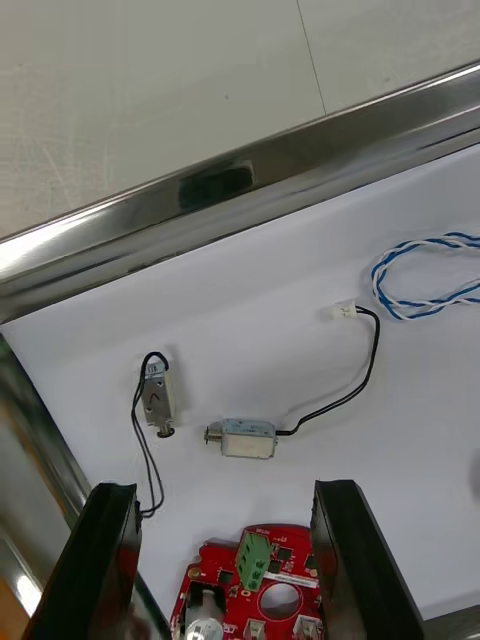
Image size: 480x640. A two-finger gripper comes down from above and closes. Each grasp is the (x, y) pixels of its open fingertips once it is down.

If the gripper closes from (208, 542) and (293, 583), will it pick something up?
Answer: Yes

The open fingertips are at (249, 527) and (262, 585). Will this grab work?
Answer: No

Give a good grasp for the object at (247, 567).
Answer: [[221, 556], [282, 570]]

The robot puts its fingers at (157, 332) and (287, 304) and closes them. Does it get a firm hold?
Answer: No

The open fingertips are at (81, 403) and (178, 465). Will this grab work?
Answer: No

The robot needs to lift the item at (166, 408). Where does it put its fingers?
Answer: [[107, 400], [203, 400]]

